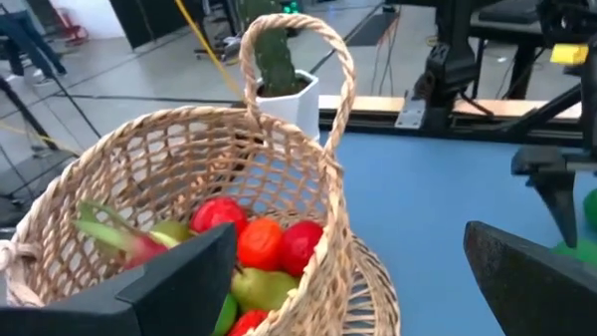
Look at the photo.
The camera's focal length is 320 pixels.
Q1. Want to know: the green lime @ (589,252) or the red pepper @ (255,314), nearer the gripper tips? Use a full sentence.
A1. Of the green lime @ (589,252) and the red pepper @ (255,314), the manipulator's fingertips sit nearer to the red pepper.

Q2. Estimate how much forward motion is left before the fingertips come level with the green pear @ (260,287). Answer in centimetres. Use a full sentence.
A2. The forward distance from the fingertips along the approach axis to the green pear @ (260,287) is 17.0 cm.

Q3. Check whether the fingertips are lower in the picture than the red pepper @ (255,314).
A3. No.

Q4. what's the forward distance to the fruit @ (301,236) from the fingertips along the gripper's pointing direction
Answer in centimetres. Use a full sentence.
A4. Measured along the approach axis, the fingertips are short of the fruit @ (301,236) by 22.3 cm.

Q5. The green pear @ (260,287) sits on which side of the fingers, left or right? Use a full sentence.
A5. Relative to my fingers, the green pear @ (260,287) is on my left.

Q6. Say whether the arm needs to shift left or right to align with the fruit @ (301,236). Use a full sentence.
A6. In the photo, the fruit @ (301,236) is found to the left of the gripper.

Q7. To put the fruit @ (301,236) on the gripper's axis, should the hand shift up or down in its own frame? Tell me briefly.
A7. You'd move down.

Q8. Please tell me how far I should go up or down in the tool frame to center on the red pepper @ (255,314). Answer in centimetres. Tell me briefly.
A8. You'd move 16.5 cm down.

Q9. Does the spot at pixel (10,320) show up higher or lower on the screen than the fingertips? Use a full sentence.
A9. The spot at pixel (10,320) is lower in the frame.

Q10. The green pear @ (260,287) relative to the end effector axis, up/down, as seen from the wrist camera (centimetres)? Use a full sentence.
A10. The vertical component of the green pear @ (260,287)'s offset from the gripper axis, in the wrist image, is 15.5 cm down.

